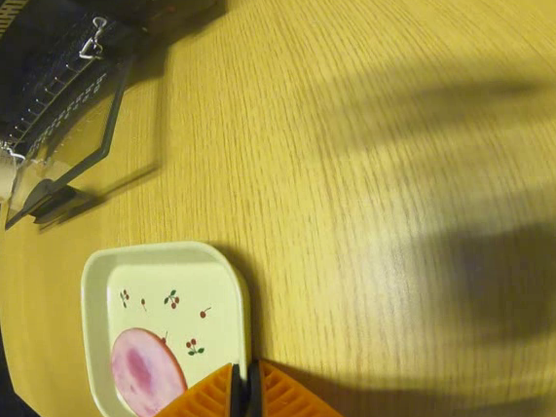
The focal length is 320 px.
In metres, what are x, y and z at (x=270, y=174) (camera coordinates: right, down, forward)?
(-0.004, -0.020, 0.163)

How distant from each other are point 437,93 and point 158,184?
18.4 centimetres

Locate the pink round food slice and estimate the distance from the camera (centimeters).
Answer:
(145, 372), 16.3 centimeters

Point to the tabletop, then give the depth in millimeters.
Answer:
(444,172), 121 millimeters

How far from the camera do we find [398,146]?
132 mm

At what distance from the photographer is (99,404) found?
159 mm

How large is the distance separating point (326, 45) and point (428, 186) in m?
0.110

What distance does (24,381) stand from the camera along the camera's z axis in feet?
1.047

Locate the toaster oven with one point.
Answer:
(74, 26)

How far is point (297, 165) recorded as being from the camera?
15.6 centimetres

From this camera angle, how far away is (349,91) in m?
0.149

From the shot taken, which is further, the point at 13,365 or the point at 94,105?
the point at 13,365

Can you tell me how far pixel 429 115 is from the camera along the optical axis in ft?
0.417

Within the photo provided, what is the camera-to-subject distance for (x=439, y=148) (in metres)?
0.123

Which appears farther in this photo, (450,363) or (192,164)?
(192,164)

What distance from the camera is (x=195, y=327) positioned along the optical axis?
0.521 feet

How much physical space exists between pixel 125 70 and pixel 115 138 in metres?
0.081

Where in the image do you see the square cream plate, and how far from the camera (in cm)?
[162, 295], 17.5 cm

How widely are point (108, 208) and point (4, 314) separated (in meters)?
0.480

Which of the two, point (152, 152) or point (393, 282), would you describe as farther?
point (152, 152)

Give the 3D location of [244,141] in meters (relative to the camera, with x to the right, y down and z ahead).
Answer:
(-0.018, -0.044, 0.176)
